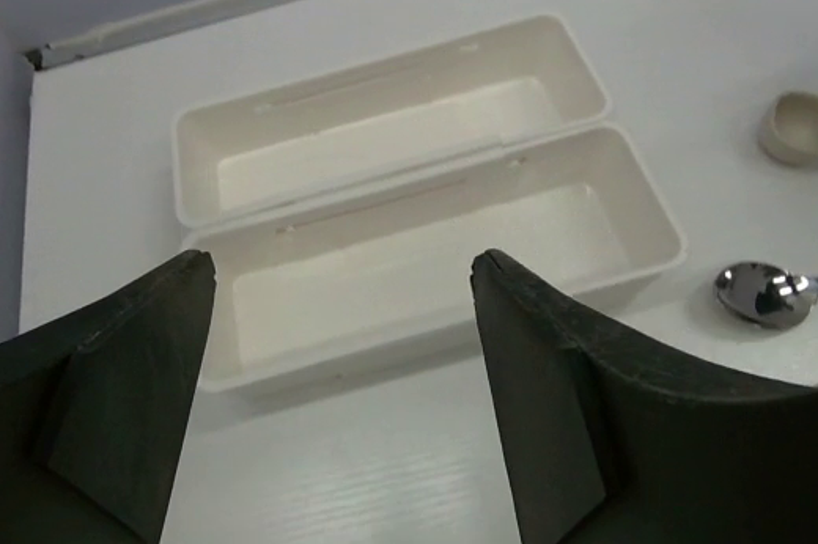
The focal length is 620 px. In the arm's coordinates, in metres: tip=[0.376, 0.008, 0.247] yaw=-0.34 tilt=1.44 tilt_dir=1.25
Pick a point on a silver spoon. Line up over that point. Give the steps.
Silver spoon: pixel (770, 296)
Going straight down, the gripper lands at: (416, 430)
Offset right in the picture ≈ 0.204 m
Offset up in the picture ≈ 0.059 m
Picture right, in the arm's axes = (cos(yaw), sin(yaw)) = (cos(-0.34), sin(-0.34)) = (0.943, -0.333)
Picture up, in the arm's axes = (-sin(yaw), cos(yaw)) = (0.333, 0.943)
Move = offset right × picture right + offset up × picture up = 0.204 × (0.943, -0.333) + 0.059 × (0.333, 0.943) = (0.212, -0.012) m
Goal = tip + move = (0.376, 0.008) + (0.212, -0.012) = (0.588, -0.004) m
Distance to move = √(0.212² + (-0.012)²) = 0.212 m
Lined up before moving (within 0.02 m)? 0.212 ≥ 0.02, so no
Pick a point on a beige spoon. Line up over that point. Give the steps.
Beige spoon: pixel (807, 131)
Going straight down, the gripper lands at: (416, 430)
Offset right in the picture ≈ 0.271 m
Offset up in the picture ≈ 0.176 m
Picture right, in the arm's axes = (cos(yaw), sin(yaw)) = (cos(-0.34), sin(-0.34)) = (0.943, -0.333)
Picture up, in the arm's axes = (-sin(yaw), cos(yaw)) = (0.333, 0.943)
Move = offset right × picture right + offset up × picture up = 0.271 × (0.943, -0.333) + 0.176 × (0.333, 0.943) = (0.314, 0.076) m
Goal = tip + move = (0.376, 0.008) + (0.314, 0.076) = (0.690, 0.084) m
Distance to move = √(0.314² + 0.076²) = 0.323 m
Lined up before moving (within 0.02 m)? 0.323 ≥ 0.02, so no
